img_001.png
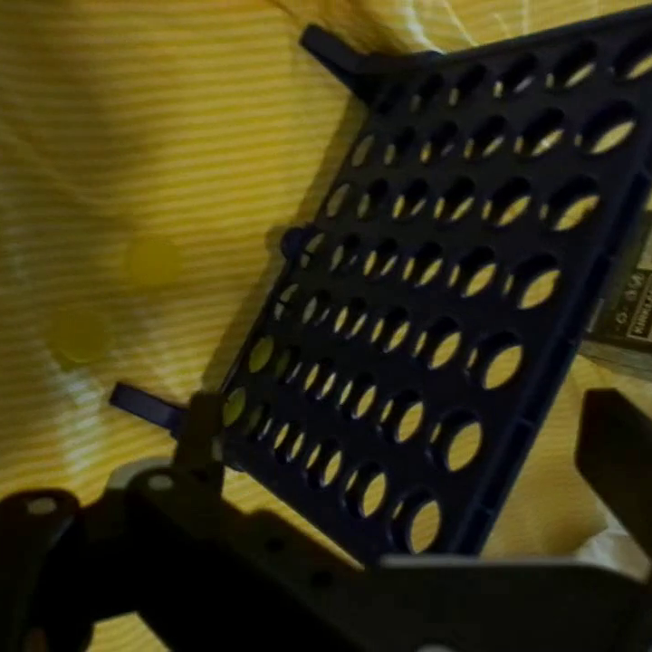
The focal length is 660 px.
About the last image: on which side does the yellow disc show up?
left
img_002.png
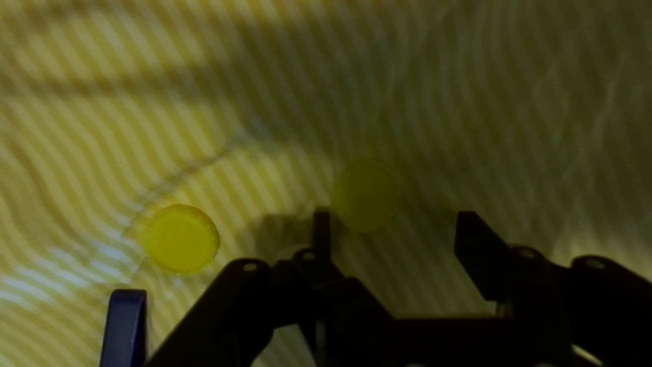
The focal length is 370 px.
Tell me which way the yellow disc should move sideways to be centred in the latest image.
right
